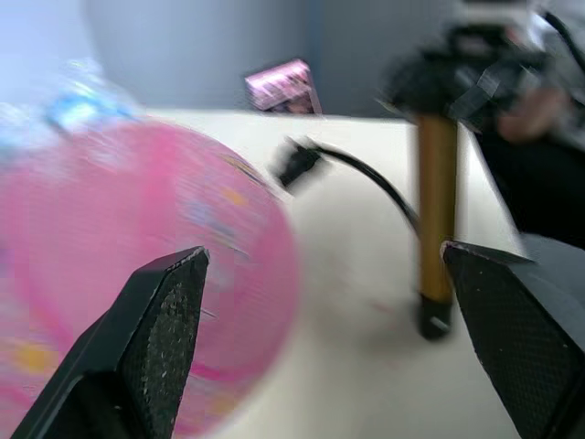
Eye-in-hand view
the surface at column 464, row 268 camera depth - 9.2 centimetres
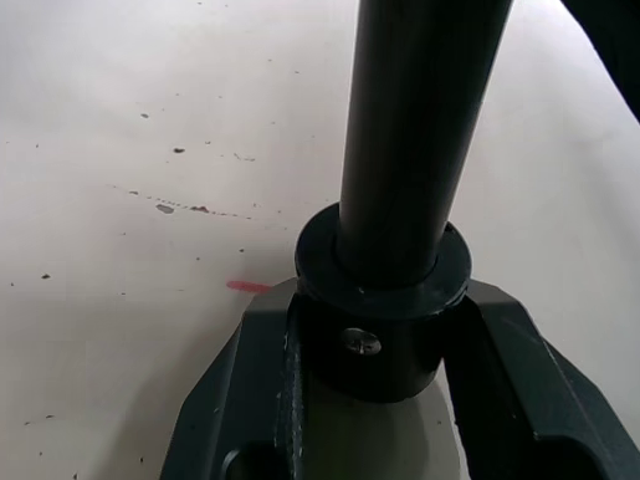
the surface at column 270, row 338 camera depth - 7.1 centimetres
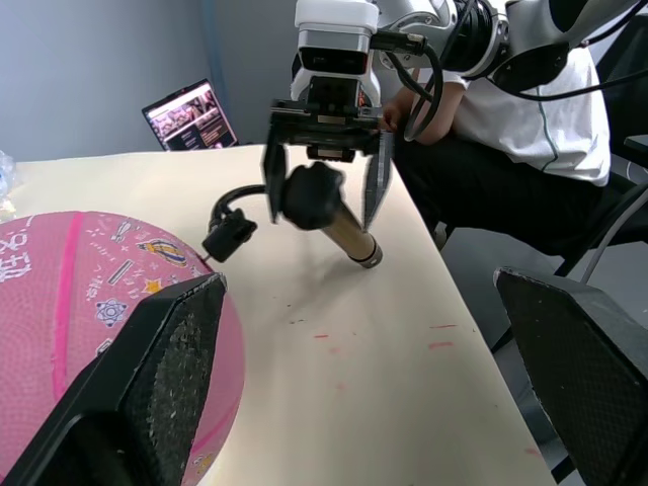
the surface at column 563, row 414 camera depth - 7.6 centimetres
